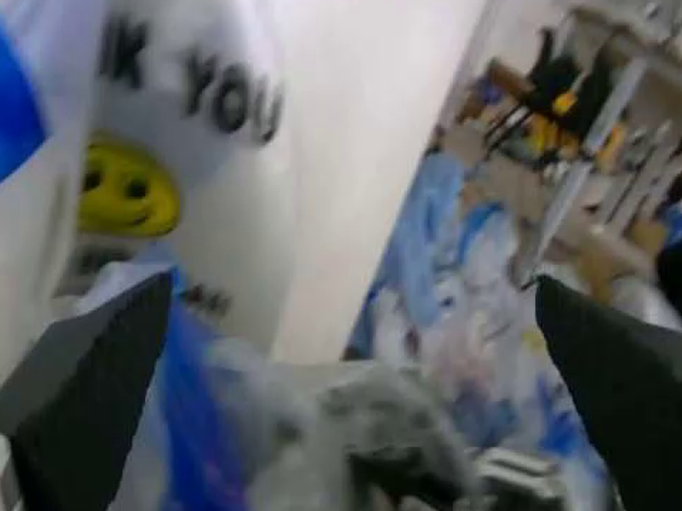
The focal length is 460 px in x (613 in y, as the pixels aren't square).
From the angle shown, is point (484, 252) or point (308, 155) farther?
point (484, 252)

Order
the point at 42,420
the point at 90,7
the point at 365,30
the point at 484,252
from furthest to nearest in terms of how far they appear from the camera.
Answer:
1. the point at 484,252
2. the point at 365,30
3. the point at 90,7
4. the point at 42,420

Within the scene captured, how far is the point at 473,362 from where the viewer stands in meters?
0.93

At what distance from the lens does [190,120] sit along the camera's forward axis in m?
0.36

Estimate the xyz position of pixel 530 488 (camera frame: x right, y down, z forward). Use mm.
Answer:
(104, 96, 256)

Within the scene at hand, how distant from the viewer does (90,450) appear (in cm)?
8.3

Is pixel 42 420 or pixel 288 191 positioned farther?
pixel 288 191

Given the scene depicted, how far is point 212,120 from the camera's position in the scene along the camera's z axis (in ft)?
1.20

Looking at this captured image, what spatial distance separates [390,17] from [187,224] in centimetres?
30.8

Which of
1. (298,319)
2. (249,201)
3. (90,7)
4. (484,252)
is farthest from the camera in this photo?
(484,252)

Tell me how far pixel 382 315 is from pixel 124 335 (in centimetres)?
86.7

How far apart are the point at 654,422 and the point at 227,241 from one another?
357 mm

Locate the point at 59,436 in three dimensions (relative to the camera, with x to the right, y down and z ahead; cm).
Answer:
(-4.7, 2.3, 7.4)

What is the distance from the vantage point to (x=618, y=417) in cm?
9.6

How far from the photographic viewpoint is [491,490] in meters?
0.27

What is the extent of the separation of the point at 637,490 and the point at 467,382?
875mm

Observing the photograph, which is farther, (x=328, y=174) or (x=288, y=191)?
(x=328, y=174)

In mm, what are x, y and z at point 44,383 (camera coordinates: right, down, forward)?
(-51, 17, 77)

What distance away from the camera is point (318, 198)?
1.989ft

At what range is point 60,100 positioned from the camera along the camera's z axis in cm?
22.7

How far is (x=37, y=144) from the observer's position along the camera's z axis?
21.6cm

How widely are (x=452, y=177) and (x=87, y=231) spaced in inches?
38.64

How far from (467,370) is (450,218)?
0.33 meters
